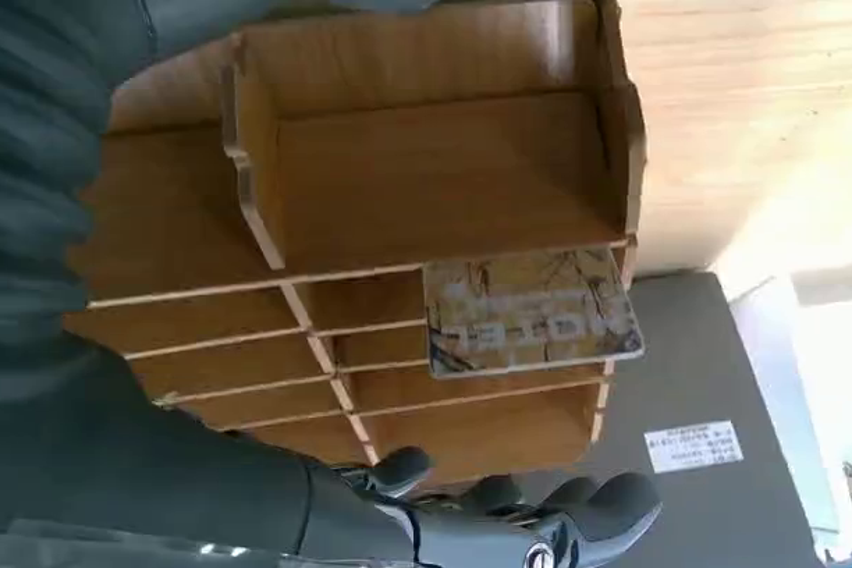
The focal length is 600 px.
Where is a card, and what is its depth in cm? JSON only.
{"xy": [528, 313], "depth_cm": 15.3}
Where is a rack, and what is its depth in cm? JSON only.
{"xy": [368, 209], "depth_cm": 16.5}
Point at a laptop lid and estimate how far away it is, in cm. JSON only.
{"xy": [730, 517], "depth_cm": 39.1}
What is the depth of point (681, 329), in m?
0.454
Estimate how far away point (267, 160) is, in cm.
15.6
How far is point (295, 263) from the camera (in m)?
0.160
